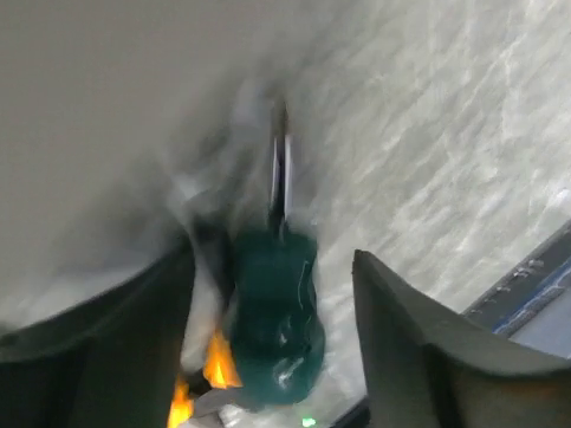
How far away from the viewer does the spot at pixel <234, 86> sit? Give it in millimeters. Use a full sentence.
From where the picture was taken, the spot at pixel <234, 86> is about 119 millimeters away.
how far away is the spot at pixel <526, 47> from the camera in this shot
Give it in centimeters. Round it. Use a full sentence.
The distance between the lens and the spot at pixel <526, 47> is 17 centimeters.
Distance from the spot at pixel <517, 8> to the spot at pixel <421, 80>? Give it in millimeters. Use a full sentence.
As the crow flies, the spot at pixel <421, 80> to the spot at pixel <517, 8> is 41 millimeters.
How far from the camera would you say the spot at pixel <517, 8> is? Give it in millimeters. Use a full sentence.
The spot at pixel <517, 8> lies at roughly 152 millimeters from the camera.
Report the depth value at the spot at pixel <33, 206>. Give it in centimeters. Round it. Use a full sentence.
The spot at pixel <33, 206> appears at a camera distance of 11 centimeters.
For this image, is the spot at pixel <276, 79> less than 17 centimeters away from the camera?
yes
